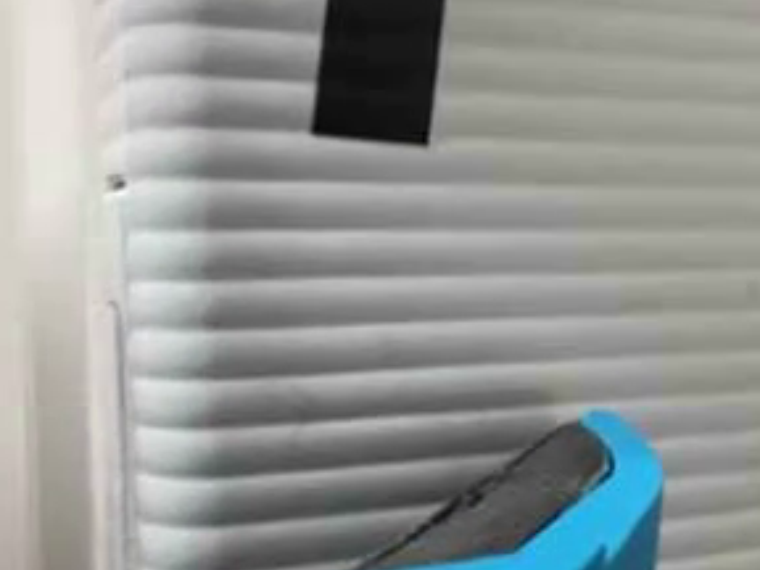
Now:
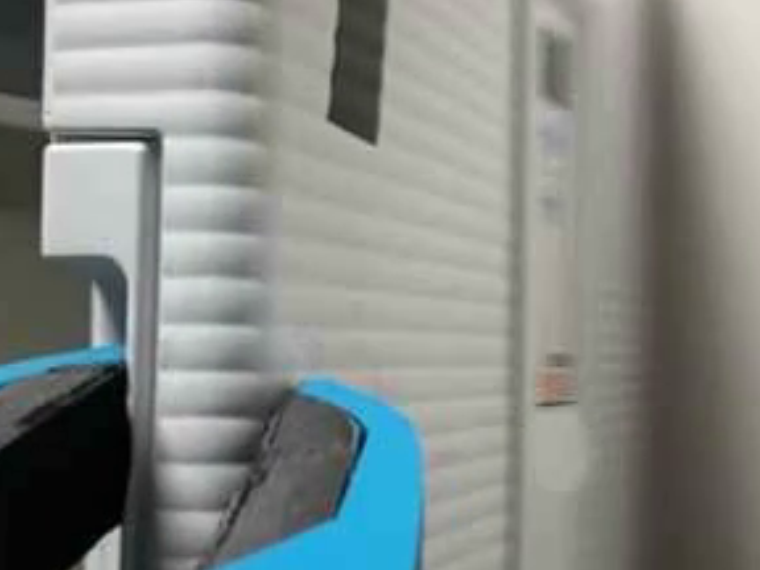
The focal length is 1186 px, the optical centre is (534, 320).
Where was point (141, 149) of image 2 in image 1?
moved
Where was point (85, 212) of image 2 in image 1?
moved
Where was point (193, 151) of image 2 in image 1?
moved
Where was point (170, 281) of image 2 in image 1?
moved
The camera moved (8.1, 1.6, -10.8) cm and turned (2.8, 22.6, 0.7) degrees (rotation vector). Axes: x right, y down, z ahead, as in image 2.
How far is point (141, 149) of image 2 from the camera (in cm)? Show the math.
In image 1: it moved, so can't triangulate
Estimated depth ≈ 12.6 cm
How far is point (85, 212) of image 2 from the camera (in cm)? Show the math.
In image 1: it moved, so can't triangulate
Estimated depth ≈ 12.8 cm
